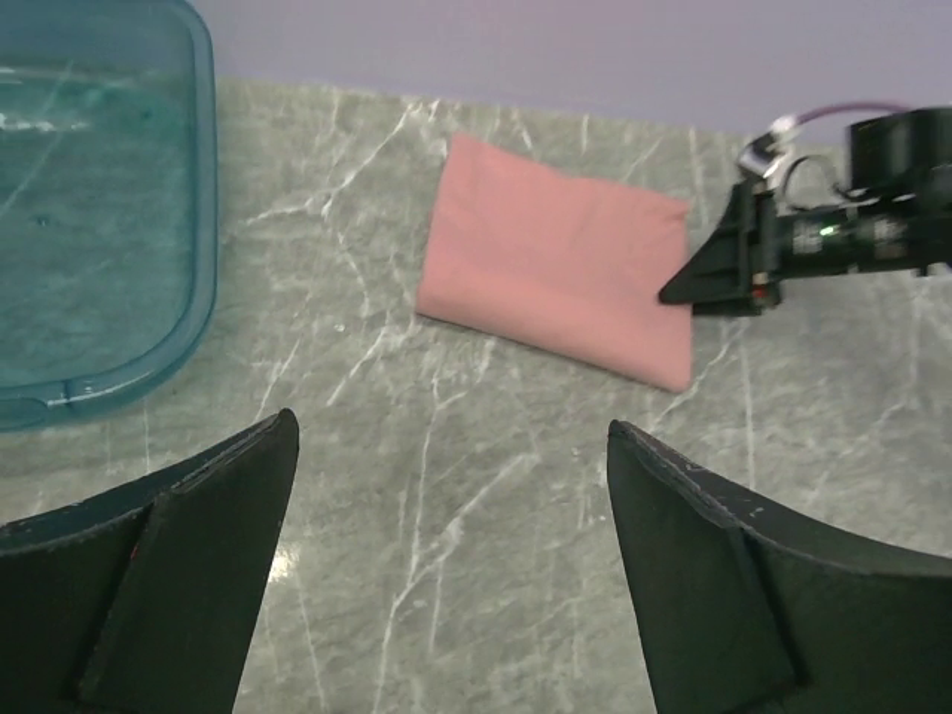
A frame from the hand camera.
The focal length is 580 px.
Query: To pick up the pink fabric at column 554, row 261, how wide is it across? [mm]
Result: 222 millimetres
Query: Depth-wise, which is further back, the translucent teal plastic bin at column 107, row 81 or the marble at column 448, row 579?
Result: The translucent teal plastic bin
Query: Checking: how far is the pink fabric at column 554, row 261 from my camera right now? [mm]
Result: 522 millimetres
